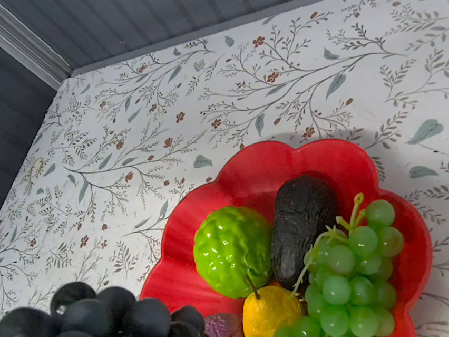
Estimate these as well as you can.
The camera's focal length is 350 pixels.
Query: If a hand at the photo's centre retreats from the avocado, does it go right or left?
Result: left
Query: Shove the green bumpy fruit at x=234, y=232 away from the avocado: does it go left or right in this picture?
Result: left
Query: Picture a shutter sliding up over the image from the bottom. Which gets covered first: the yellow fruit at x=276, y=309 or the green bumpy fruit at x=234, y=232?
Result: the yellow fruit
